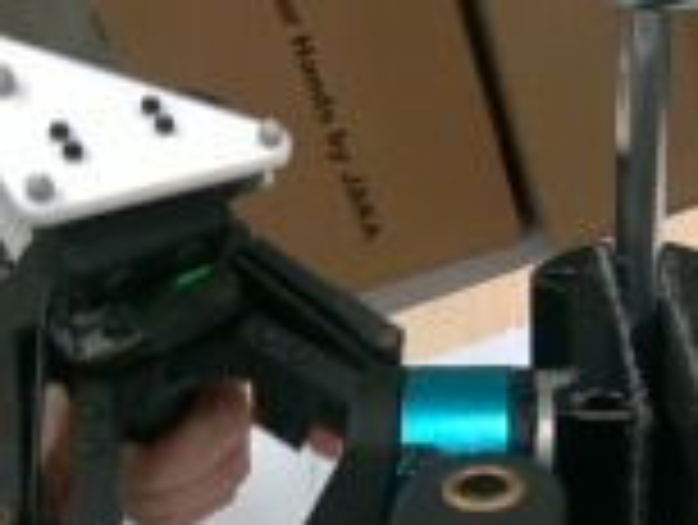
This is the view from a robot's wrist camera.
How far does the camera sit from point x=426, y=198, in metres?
I'd estimate 2.046 m.
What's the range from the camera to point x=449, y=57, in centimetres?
193.4 cm.
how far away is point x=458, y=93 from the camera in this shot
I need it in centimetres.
It's roughly 196.3 cm from the lens.
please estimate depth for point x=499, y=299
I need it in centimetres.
60.9 cm or so.
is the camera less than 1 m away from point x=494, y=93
Nope.
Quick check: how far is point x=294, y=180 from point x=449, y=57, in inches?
Somewhere around 15.3 in.
